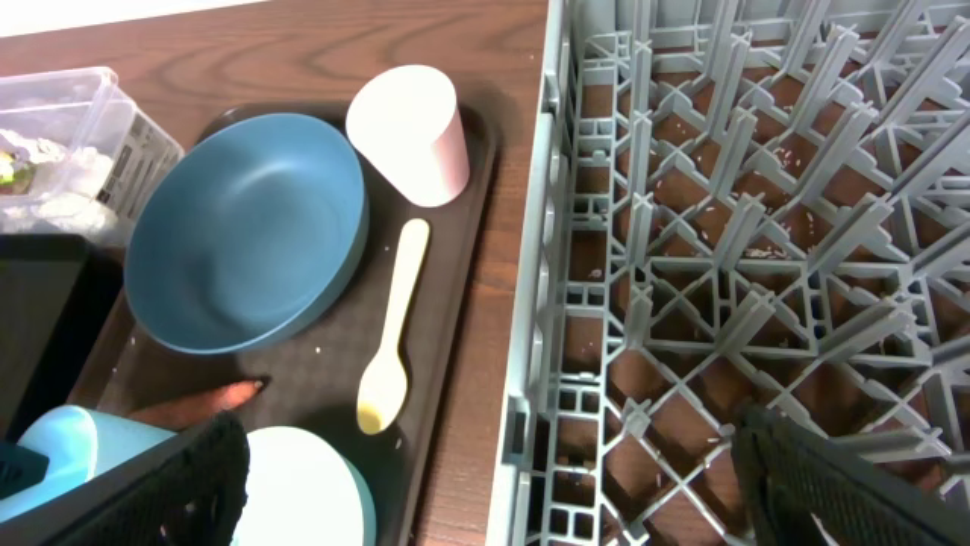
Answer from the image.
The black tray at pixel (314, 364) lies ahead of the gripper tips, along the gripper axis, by 22.5cm.
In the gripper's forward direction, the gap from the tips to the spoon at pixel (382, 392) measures 19.5cm.
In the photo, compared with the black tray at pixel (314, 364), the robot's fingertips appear lower.
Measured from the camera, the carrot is 34.4cm away.
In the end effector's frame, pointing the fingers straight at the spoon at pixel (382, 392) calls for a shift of 6.7cm to the left and 14.0cm down.
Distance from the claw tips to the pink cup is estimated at 27.0cm.
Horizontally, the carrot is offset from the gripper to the left.
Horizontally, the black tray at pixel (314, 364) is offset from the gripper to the left.
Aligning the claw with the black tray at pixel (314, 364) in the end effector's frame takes 12.2cm to the left and 14.0cm down.
